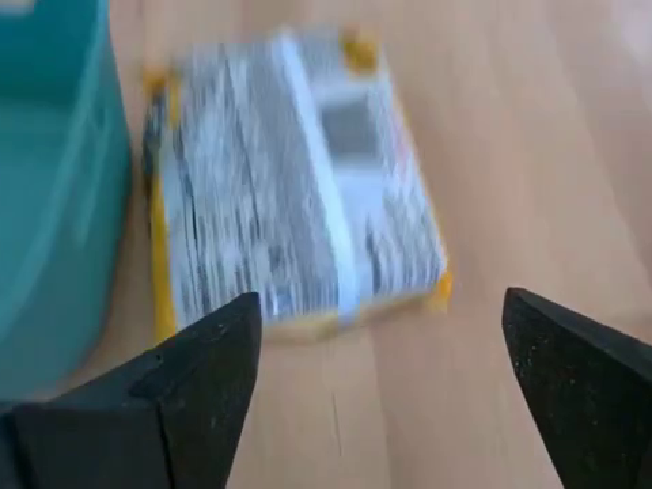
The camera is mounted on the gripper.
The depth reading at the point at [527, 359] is 93 millimeters.
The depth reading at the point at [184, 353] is 75 millimeters.
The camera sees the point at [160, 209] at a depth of 163 millimeters.
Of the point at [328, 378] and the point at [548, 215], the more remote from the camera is the point at [548, 215].
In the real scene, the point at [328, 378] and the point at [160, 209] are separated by 89 millimeters, point to point.
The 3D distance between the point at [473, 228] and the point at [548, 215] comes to 42 millimeters.
